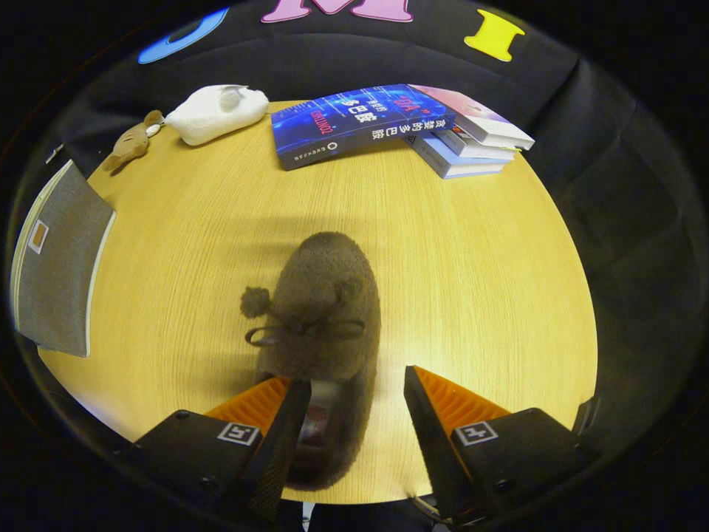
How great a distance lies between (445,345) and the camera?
20.7 cm

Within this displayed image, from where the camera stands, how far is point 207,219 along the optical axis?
26.1 centimetres

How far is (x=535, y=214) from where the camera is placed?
0.306 m

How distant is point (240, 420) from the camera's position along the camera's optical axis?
0.246 ft

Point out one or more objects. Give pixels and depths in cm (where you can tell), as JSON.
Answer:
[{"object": "grey fabric storage box", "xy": [57, 262]}, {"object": "wooden table", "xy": [475, 281], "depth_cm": 23.9}, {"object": "white plush toy", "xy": [217, 111]}, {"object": "brown fuzzy shoe", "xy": [326, 303]}, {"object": "small brown plush", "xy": [131, 142]}]

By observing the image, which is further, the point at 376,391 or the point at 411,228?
the point at 411,228

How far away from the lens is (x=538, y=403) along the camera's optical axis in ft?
0.565

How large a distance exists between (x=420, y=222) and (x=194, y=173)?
353mm

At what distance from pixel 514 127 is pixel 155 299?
598mm

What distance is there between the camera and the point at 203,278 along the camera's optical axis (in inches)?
8.95

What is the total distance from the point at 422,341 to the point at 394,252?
10.7cm

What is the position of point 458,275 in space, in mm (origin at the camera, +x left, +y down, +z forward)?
(-110, 10, 241)

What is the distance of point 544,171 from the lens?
472 millimetres

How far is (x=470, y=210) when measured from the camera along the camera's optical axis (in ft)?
0.941

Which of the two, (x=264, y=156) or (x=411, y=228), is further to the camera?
(x=264, y=156)

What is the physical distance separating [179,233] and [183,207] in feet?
0.173

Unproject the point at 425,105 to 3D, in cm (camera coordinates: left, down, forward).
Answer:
(-10.2, -28.0, 27.6)

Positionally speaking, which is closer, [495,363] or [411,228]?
[495,363]
